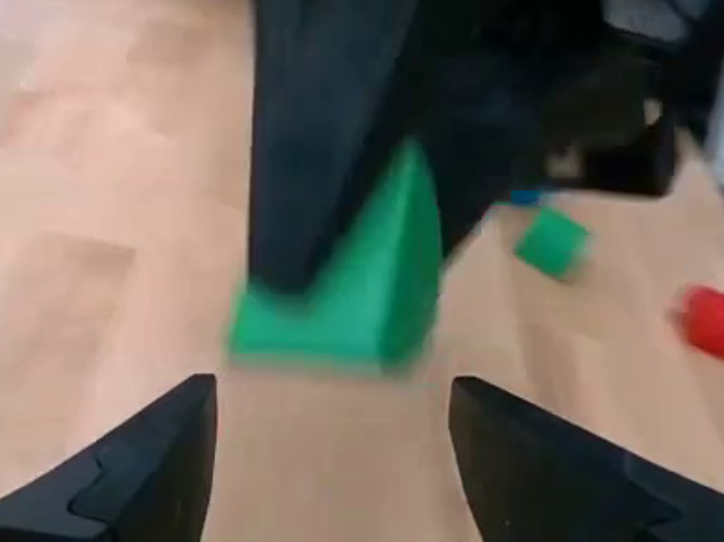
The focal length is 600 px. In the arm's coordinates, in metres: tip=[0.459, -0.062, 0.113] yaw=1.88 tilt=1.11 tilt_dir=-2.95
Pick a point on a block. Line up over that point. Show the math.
Block: at (358, 300)
Where the gripper would land: (334, 412)
Error right in the picture ≈ -0.003 m
Error up in the picture ≈ 0.005 m
Picture right, in the arm's axes = (cos(yaw), sin(yaw)) = (cos(1.88), sin(1.88)) = (-0.304, 0.953)
Picture up, in the arm's axes = (-sin(yaw), cos(yaw)) = (-0.953, -0.304)
Move = error right · picture right + error up · picture up = -0.003 · (-0.304, 0.953) + 0.005 · (-0.953, -0.304) = (-0.004, -0.004) m
Goal = tip + move = (0.459, -0.062) + (-0.004, -0.004) = (0.455, -0.066) m
Length of the move = √((-0.004)² + (-0.004)²) = 0.006 m
Lined up before the move (within 0.02 m)? 0.006 < 0.02, so yes
